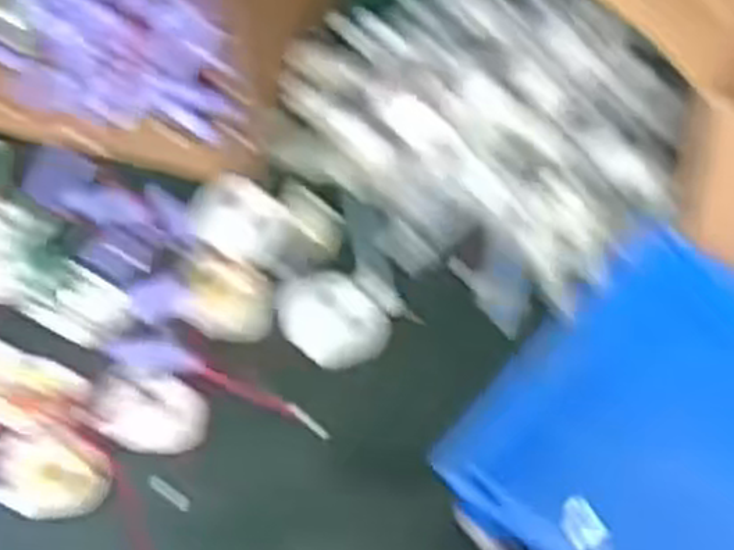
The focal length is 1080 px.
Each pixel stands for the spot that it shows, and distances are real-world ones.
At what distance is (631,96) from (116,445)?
1.433 ft

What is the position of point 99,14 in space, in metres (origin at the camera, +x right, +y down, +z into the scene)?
(-0.209, -0.204, 0.862)

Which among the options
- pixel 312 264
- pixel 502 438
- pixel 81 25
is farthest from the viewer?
pixel 81 25

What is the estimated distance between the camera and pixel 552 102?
793 millimetres

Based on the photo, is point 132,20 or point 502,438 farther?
point 132,20

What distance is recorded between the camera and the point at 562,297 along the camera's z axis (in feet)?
2.392

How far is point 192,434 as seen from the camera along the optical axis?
0.723 meters

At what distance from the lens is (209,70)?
82.2cm

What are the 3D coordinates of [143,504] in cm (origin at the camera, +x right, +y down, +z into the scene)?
(-14.2, 14.7, 70.1)

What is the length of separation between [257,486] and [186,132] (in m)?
0.294

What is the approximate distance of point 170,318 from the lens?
2.534ft

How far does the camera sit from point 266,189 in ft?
2.646

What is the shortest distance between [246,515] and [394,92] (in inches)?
13.07

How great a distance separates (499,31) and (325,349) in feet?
0.914

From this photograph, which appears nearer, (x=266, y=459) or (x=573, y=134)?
(x=266, y=459)

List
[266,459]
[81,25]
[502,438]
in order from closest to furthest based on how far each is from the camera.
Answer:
[502,438], [266,459], [81,25]

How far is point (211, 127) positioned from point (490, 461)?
1.225ft

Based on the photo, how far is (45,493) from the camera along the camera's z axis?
70.5cm

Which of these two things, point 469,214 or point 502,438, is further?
point 469,214

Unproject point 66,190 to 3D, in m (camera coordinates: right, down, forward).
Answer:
(-0.224, -0.063, 0.823)

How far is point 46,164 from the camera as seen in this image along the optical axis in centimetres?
84.0

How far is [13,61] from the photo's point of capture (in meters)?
0.897

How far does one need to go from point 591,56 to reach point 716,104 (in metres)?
0.196
